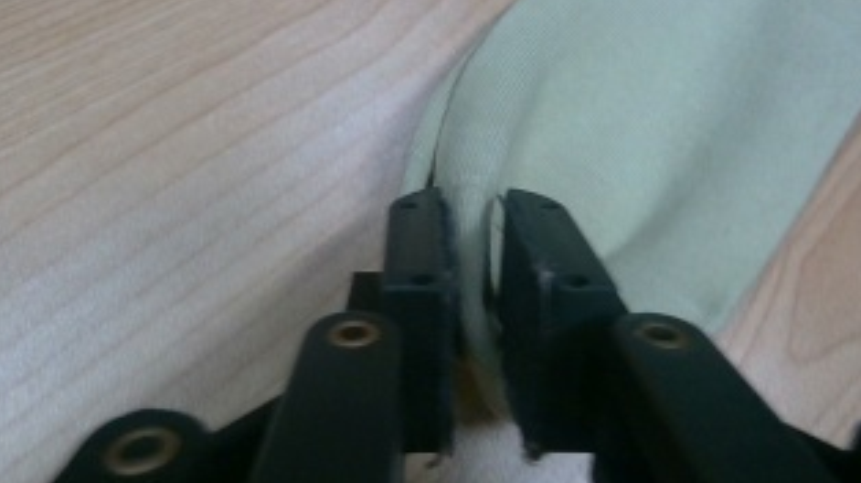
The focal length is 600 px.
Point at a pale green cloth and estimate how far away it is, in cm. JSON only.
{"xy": [656, 94], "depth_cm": 13.0}
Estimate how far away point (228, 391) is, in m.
0.101
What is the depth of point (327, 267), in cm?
11.3
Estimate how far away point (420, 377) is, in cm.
7.4
